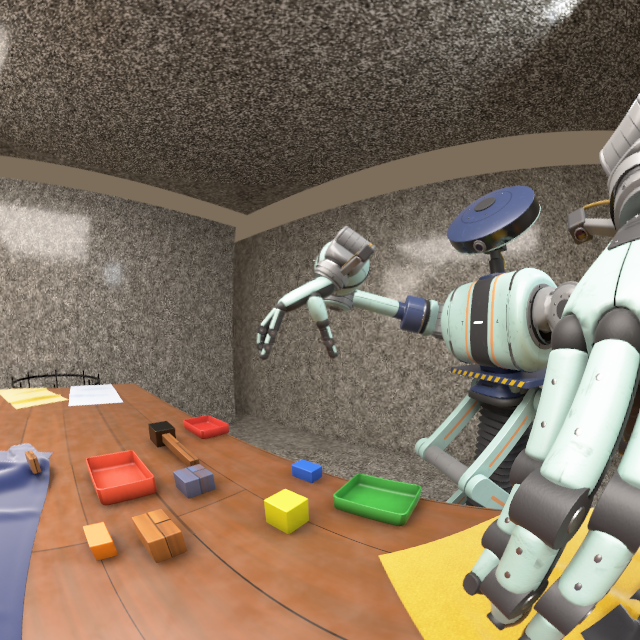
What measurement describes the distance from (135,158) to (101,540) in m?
2.669

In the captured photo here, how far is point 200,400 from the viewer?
8.266 ft

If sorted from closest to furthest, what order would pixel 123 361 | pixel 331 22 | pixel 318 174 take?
1. pixel 331 22
2. pixel 123 361
3. pixel 318 174

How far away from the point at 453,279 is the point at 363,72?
1532 millimetres

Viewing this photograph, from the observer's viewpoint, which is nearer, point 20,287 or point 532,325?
point 532,325

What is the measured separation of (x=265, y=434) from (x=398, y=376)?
1427mm

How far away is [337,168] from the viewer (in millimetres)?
2326

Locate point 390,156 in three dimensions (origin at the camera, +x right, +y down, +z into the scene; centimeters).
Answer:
(61.2, -141.9, 208.6)

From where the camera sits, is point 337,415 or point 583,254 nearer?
point 583,254

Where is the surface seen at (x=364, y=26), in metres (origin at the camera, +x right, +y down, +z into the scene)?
(0.222, -1.465, 0.825)

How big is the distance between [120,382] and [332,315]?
1.974 meters

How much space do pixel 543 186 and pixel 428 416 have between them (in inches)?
77.21

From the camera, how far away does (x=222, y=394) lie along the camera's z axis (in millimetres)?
2737

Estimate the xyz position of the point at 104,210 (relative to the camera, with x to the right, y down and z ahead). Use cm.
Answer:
(-183.4, -93.2, 175.2)

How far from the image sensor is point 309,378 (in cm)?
265.5

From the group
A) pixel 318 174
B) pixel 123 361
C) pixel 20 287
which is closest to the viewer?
pixel 20 287

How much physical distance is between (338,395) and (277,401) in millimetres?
807

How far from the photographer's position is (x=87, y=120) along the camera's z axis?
1.127 meters

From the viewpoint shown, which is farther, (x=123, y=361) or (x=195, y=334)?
(x=195, y=334)

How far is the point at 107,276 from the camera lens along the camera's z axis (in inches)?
71.81

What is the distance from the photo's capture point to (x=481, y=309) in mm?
550

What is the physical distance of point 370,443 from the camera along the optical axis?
2233mm

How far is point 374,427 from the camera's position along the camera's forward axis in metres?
2.220
